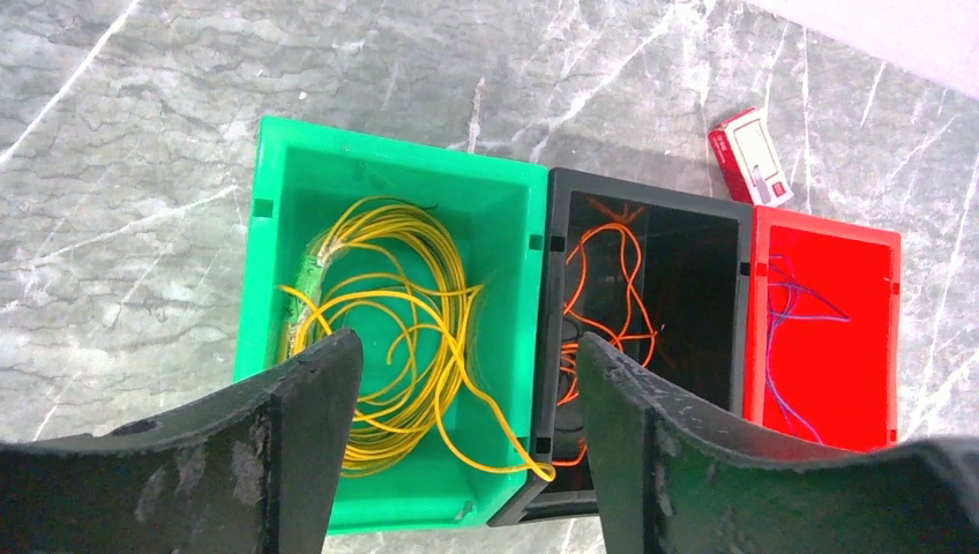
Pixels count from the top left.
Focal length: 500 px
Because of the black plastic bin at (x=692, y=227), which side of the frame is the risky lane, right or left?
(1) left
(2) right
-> (2) right
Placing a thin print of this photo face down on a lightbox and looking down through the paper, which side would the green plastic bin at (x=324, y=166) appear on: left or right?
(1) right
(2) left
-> (1) right
